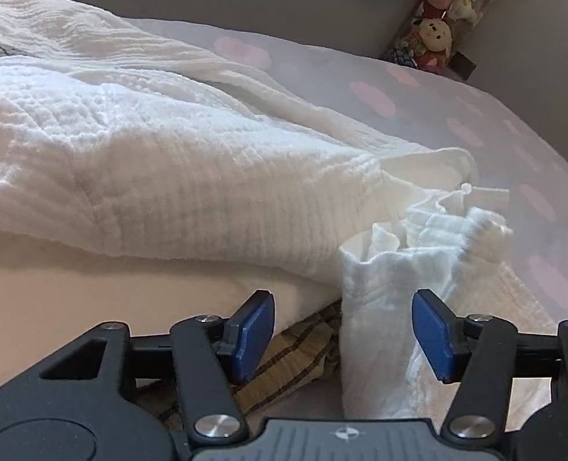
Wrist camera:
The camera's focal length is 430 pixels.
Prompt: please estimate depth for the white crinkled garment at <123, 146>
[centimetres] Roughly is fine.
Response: about 13 cm

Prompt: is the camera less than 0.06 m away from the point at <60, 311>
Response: nope

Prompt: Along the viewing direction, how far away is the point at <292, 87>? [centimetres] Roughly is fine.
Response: about 43 cm

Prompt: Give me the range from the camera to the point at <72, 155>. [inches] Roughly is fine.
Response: about 5 in

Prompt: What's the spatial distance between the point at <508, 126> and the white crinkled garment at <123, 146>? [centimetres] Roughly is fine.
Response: about 89 cm

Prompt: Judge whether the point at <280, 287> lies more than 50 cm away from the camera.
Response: nope

